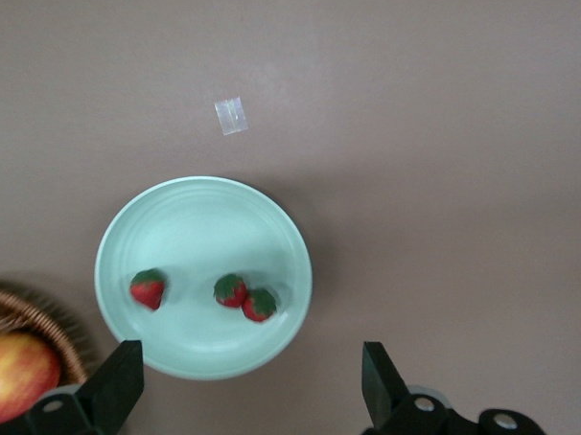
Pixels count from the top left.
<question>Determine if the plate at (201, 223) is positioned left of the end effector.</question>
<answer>yes</answer>
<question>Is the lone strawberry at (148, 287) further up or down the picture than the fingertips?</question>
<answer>up</answer>
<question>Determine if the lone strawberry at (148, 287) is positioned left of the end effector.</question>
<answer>yes</answer>
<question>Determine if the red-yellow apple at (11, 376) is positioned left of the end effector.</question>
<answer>yes</answer>
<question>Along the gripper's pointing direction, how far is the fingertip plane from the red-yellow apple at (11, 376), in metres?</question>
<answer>roughly 0.132 metres</answer>
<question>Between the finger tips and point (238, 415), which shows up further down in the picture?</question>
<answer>point (238, 415)</answer>
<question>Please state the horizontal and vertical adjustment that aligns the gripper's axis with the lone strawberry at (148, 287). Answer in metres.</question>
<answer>0.108 metres left, then 0.025 metres down</answer>
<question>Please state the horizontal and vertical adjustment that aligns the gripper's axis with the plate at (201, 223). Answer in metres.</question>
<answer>0.062 metres left, then 0.032 metres up</answer>
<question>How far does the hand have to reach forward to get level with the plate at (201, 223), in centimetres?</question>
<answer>roughly 19.4 centimetres</answer>
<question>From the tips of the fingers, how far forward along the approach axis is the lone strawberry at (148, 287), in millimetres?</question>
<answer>roughly 172 millimetres</answer>
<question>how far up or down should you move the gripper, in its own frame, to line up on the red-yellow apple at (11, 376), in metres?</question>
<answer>0.088 metres down</answer>
